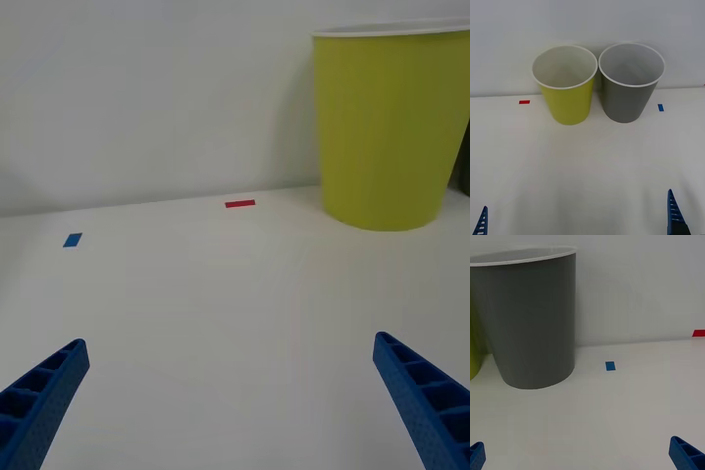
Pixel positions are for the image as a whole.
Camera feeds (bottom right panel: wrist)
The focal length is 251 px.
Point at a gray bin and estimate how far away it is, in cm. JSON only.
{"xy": [528, 323], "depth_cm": 40.0}
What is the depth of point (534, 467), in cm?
32.6
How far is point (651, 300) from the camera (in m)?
0.572
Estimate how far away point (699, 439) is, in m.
0.346
